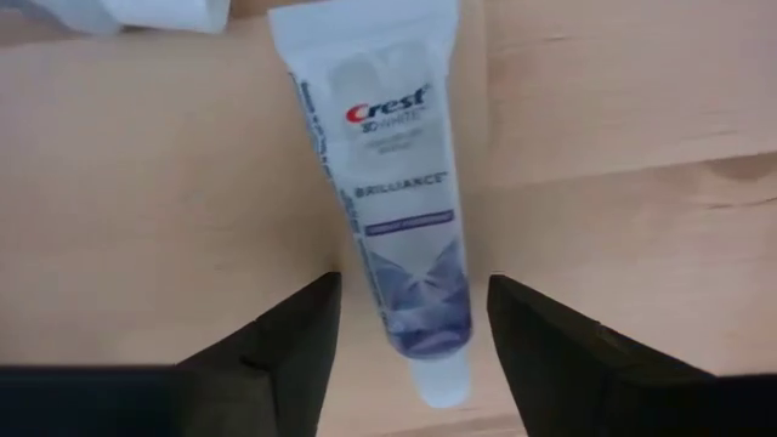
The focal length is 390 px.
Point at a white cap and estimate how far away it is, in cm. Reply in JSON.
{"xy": [441, 375], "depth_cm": 11.5}
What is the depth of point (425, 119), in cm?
7.6
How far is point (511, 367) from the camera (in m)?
0.091
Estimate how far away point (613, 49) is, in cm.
9.3
